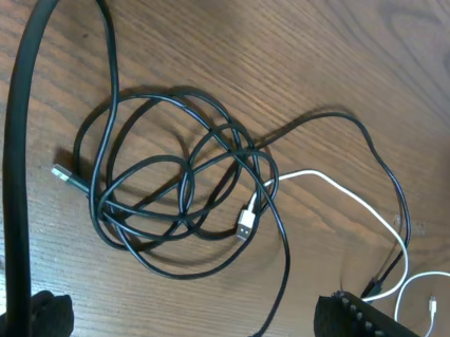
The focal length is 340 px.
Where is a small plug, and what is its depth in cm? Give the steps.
Location: (246, 220)
Endpoints: (241, 239), (248, 209)
Span in the image = √((248 - 241)² + (239 - 209)²) = 31 px
True span ≈ 3.0 cm
Depth = focal length · true span / span in the image = 340 · 3.0 / 31 = 32.9 cm
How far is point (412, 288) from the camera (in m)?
0.498
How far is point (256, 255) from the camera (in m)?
0.351
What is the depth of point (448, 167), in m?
0.480
